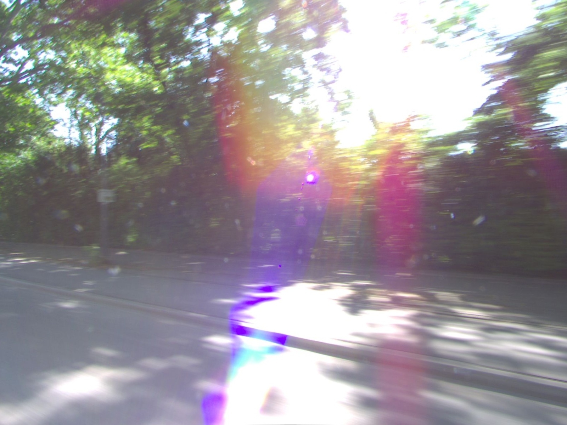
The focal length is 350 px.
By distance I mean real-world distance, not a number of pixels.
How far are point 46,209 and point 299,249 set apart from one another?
17.8 meters

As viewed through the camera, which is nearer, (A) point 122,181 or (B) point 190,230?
(B) point 190,230

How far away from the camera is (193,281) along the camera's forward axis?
8.43 meters

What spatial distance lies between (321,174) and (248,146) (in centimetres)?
283

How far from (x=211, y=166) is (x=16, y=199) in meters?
17.0

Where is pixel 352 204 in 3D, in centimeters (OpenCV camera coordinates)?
(248, -28, 1255)

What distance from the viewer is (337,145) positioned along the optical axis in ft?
56.5

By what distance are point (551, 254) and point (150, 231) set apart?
46.3 feet

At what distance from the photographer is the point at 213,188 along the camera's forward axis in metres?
13.2

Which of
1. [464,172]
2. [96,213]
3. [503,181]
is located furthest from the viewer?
[96,213]

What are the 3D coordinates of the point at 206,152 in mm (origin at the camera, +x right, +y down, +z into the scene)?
(-2561, -1919, 11616)

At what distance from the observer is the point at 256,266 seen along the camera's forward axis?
442 inches

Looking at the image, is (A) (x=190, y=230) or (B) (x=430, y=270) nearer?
(B) (x=430, y=270)

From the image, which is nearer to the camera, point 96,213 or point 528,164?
point 528,164

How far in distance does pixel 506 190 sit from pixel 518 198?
327mm

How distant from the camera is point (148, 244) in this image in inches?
636

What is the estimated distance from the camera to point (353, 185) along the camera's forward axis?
11148 mm

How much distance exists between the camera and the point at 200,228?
13903 millimetres

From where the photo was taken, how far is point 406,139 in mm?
11455

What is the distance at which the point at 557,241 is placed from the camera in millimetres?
7806

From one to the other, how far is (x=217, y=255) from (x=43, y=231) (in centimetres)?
1458

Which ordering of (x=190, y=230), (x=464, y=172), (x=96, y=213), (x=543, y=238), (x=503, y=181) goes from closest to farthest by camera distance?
(x=543, y=238)
(x=503, y=181)
(x=464, y=172)
(x=190, y=230)
(x=96, y=213)

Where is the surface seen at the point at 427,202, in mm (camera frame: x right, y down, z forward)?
(3877, -254, 9287)
